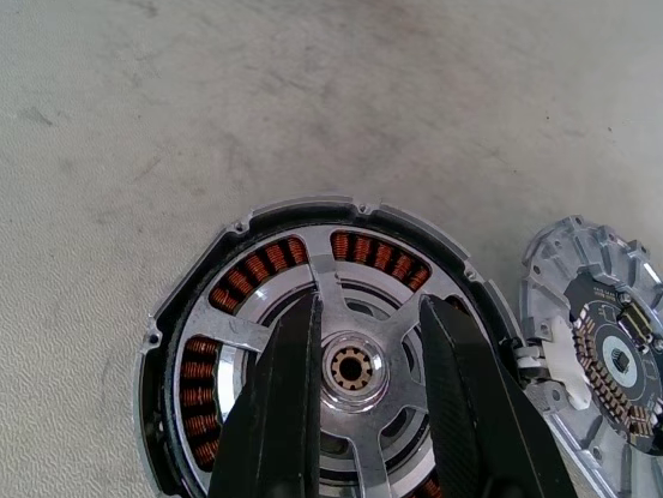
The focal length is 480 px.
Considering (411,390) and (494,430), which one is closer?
(494,430)

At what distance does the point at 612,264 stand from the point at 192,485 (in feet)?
0.467

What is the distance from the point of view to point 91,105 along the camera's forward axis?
15.9 cm

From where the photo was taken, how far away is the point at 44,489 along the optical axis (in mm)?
112

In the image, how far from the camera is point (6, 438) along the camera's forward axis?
11.4cm

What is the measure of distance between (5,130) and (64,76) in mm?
28

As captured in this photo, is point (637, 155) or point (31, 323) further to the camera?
point (637, 155)

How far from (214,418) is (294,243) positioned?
0.044m

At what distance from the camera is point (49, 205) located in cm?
14.1

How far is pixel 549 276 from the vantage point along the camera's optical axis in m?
0.139

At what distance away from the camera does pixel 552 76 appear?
8.68 inches

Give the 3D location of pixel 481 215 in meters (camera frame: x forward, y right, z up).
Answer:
(0.176, 0.055, 0.012)

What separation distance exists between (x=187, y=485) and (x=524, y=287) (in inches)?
3.89

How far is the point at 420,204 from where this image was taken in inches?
6.74

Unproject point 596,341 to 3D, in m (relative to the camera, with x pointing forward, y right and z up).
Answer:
(0.144, 0.080, -0.028)

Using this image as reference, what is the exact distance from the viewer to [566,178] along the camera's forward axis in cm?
19.4

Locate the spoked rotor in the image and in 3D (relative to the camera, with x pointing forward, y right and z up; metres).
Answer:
[349,369], at (0.108, 0.004, -0.027)

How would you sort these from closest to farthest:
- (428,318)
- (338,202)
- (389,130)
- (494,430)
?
(494,430)
(428,318)
(338,202)
(389,130)
